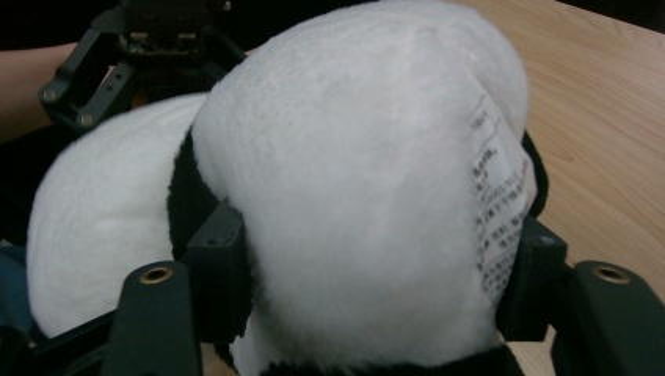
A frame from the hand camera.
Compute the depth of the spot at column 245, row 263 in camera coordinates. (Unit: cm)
It's 7.3 cm away.
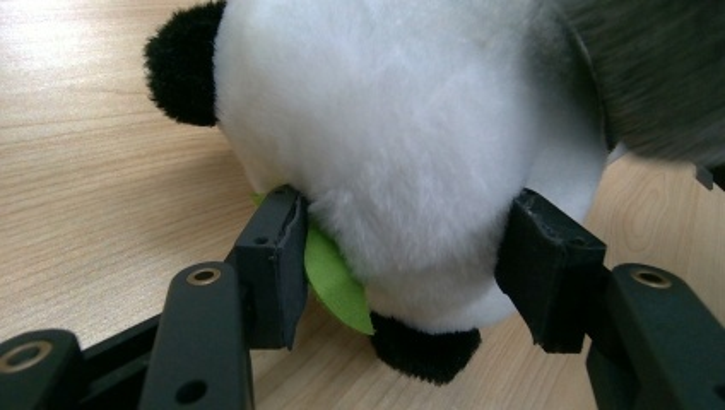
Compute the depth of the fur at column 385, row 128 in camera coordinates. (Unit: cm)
It's 9.5 cm away.
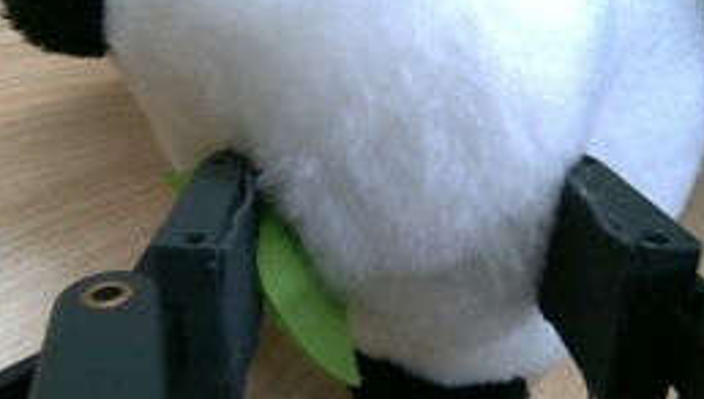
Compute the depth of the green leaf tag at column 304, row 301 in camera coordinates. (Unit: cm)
It's 9.2 cm away.
